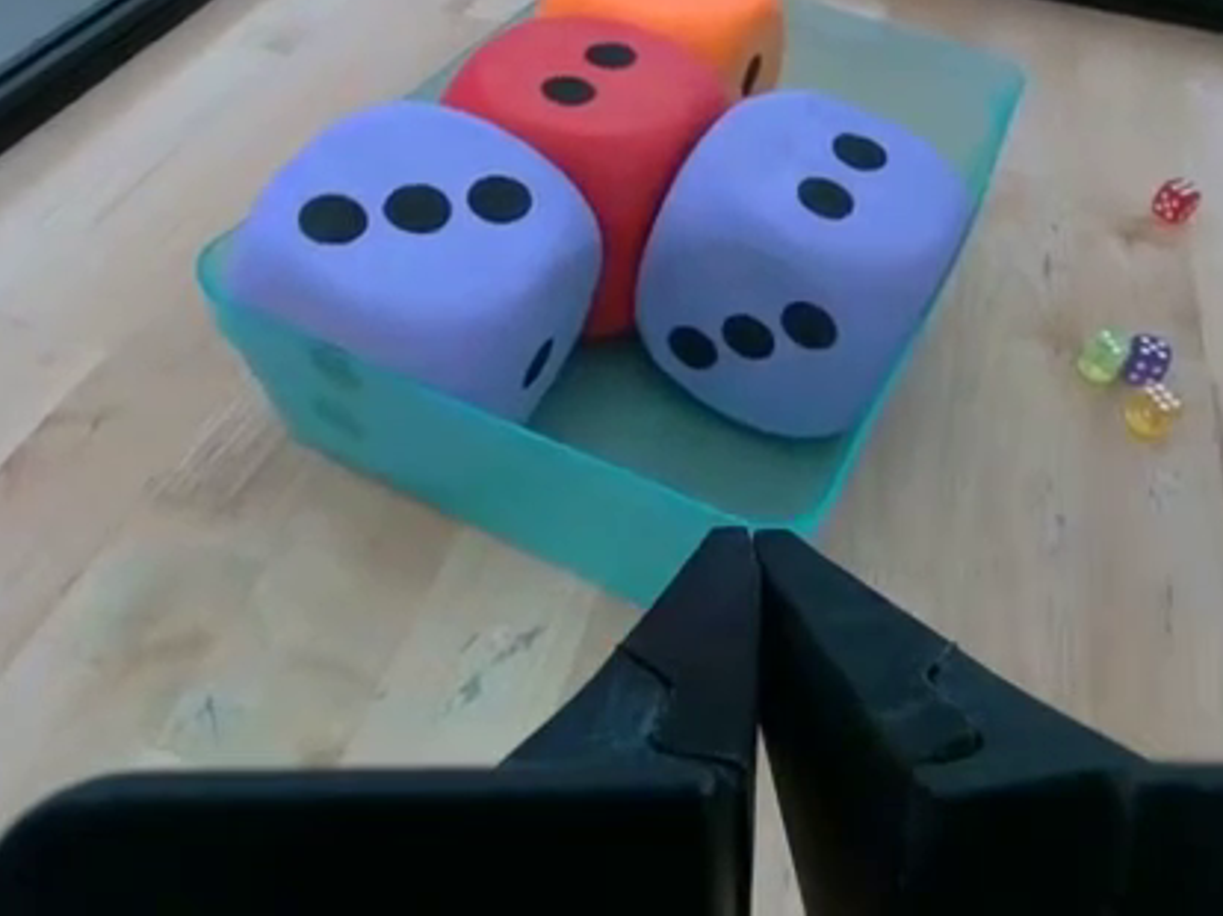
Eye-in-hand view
Prompt: In a mirrored, selfie-style preview of this shot, which way from the purple die at 1147,359 is the red die at 589,87: right or left?
Response: right

Prompt: Sweeping the gripper from the image's right edge toward its left edge, which object does it meet first, the red die at 589,87 or the purple die at 1147,359?
Response: the purple die

Prompt: In a coordinate system for this image where y increases upward, would the red die at 589,87 get a higher y value than the purple dice at 420,234?
Response: yes

